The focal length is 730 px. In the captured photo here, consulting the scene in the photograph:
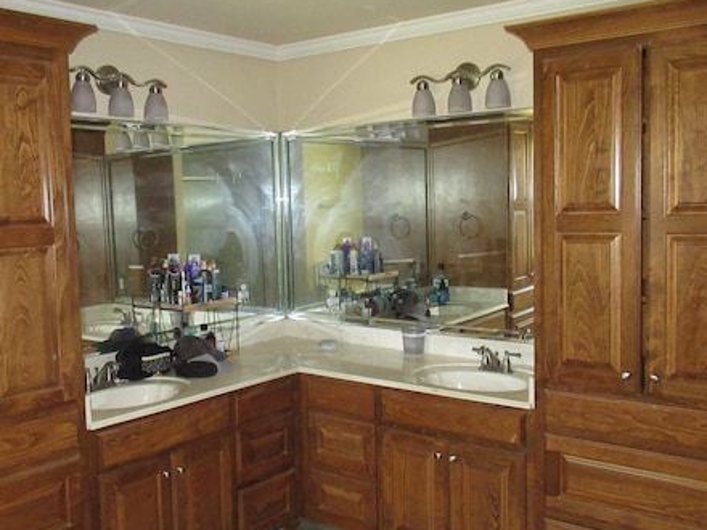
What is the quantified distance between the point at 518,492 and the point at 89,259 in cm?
200

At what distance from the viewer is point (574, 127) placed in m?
2.61

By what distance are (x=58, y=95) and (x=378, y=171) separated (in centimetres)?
180

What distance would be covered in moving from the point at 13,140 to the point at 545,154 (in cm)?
182

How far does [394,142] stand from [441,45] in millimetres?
513

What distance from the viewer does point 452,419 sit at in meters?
2.98

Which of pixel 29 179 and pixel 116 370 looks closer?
pixel 29 179

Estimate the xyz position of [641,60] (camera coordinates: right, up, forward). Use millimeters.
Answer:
(947, 675, 2479)

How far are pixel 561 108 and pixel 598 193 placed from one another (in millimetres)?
326

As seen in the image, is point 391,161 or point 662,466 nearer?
point 662,466

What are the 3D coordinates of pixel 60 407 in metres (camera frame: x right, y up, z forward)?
(-1.01, -0.49, 2.48)

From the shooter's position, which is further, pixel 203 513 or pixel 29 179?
pixel 203 513

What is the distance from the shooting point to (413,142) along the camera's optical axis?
360 centimetres

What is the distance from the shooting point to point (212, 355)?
3.34 metres

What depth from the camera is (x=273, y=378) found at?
10.7 ft

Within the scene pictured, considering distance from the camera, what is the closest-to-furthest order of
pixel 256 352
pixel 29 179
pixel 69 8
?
pixel 29 179 < pixel 69 8 < pixel 256 352

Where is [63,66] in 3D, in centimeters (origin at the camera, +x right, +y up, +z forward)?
(-98, 67, 243)

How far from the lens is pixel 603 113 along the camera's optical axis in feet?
8.37

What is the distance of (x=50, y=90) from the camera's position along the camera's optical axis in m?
2.39

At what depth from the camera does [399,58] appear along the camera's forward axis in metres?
3.58

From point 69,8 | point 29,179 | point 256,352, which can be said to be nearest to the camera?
point 29,179

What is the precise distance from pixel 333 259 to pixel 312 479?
47.0 inches

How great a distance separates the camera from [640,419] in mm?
2583
